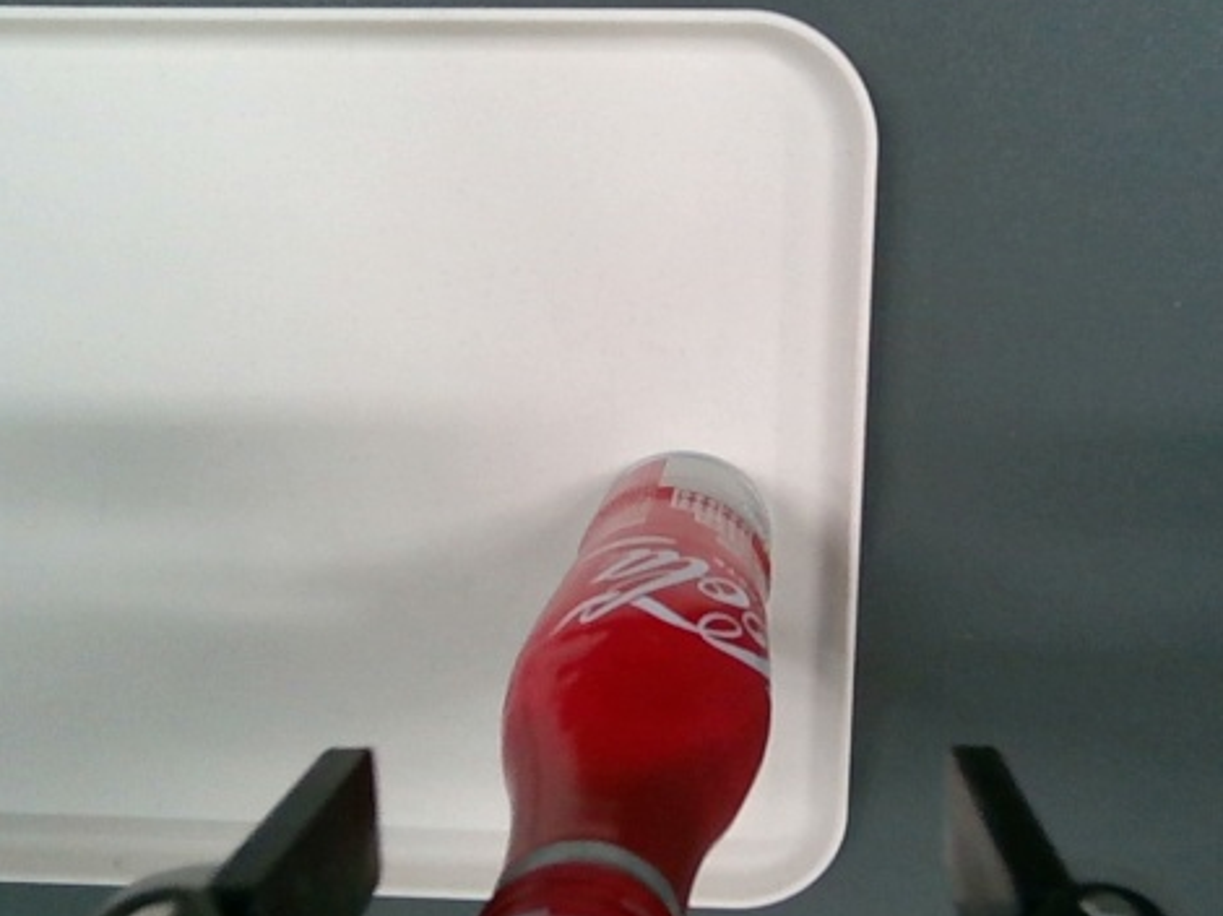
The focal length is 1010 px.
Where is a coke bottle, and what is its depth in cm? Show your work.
Pixel: (644, 685)
Edges: (503, 738), (752, 782)
Size in pixels = sqrt((752 - 503)**2 + (782 - 738)**2) = 253 px
Actual size ~ 4.3 cm
Depth = focal length * actual size / size in pixels = 1010 * 4.3 / 253 = 17.2 cm
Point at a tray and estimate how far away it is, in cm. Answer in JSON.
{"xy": [264, 321], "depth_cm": 28.8}
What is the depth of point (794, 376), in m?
0.29
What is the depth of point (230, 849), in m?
0.32
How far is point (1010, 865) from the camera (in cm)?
10.6
